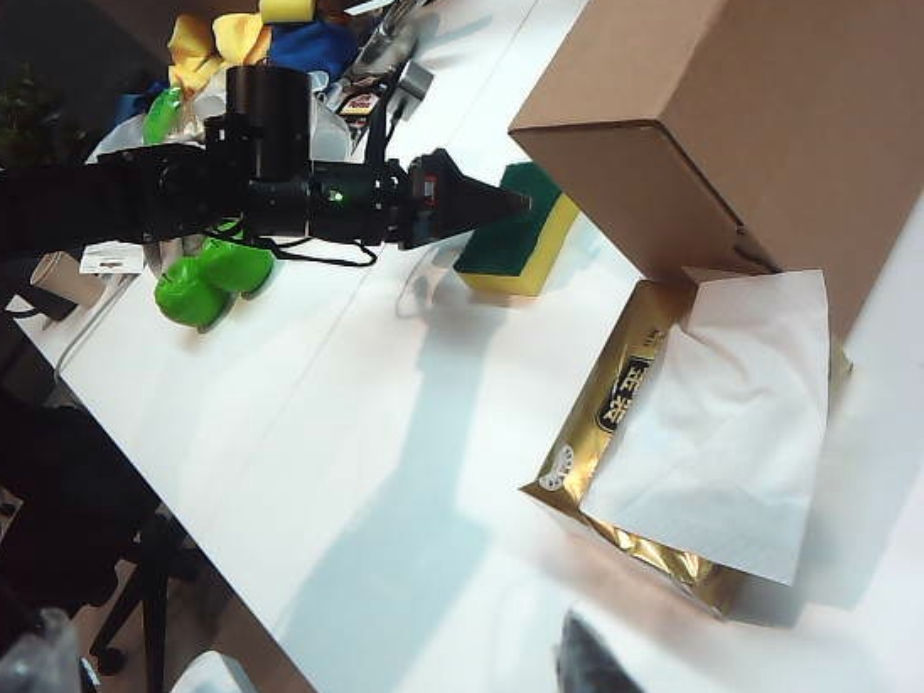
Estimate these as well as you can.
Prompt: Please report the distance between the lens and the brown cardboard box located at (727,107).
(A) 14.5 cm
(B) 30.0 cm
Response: B

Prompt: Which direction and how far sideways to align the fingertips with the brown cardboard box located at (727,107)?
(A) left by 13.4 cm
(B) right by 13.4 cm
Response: B

